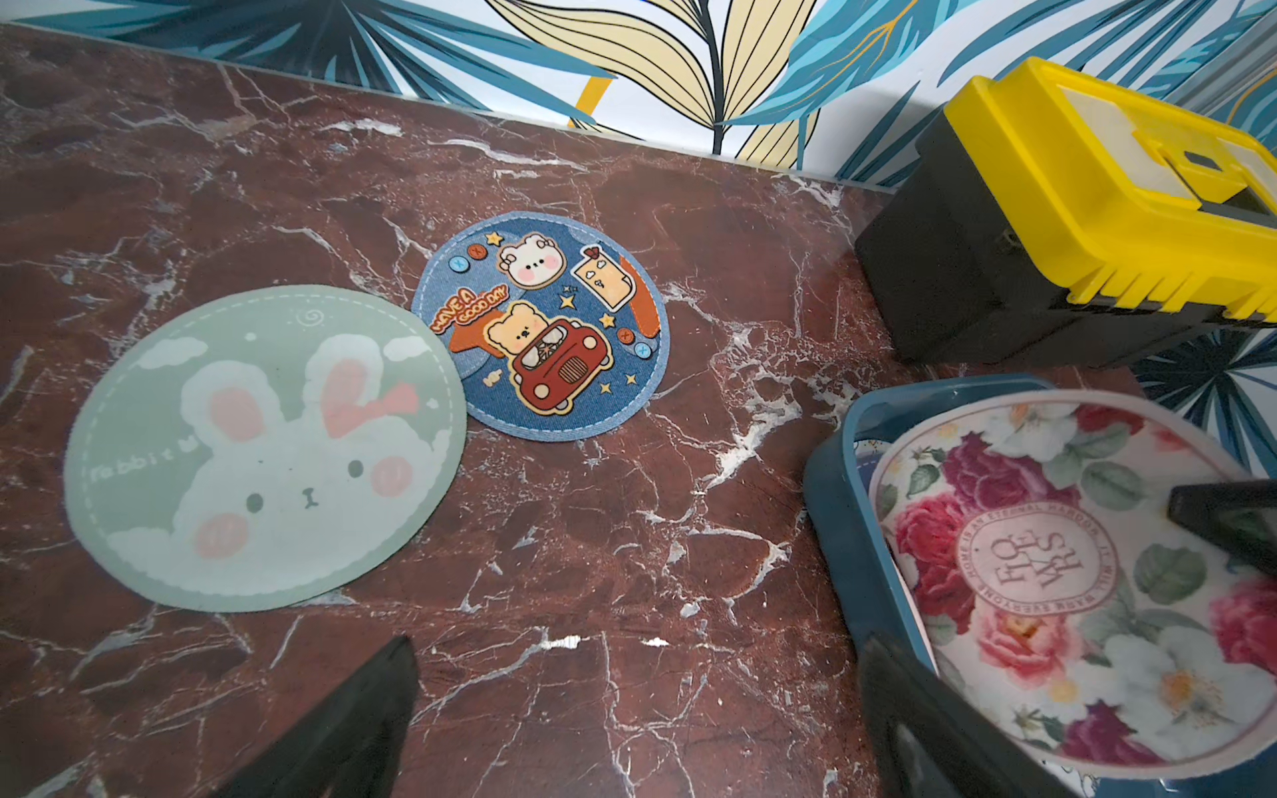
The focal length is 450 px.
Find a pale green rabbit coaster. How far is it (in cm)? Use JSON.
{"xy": [263, 453], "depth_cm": 23.9}
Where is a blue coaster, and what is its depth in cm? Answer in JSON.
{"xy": [543, 306], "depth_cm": 32.8}
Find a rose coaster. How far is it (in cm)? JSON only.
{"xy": [1101, 630], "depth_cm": 21.2}
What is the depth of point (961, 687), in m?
0.233
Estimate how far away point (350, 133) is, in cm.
34.5
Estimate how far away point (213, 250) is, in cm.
27.8
